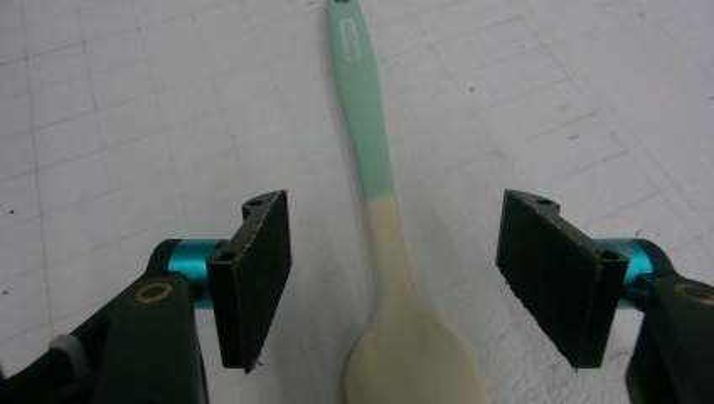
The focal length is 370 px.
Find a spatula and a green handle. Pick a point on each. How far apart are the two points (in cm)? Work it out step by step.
Spatula: at (410, 366), depth ≈ 11.2 cm
Green handle: at (351, 44), depth ≈ 16.4 cm
Offset in the image plane ≈ 12.3 cm
Depth offset = 16.4 - 11.2 = 5.2 cm
Straight-line distance = √(offset in the image plane² + depth offset²) = √(12.3² + 5.2²) = 13.4 cm
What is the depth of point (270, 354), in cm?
11.4
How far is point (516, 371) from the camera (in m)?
0.113
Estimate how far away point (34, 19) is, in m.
0.166
